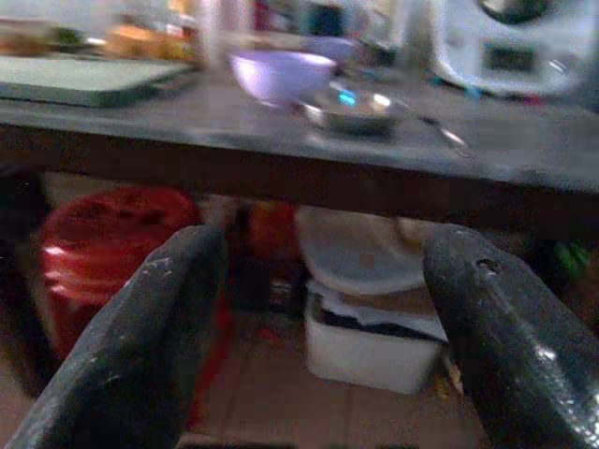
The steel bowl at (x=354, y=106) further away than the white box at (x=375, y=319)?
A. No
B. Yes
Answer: A. No
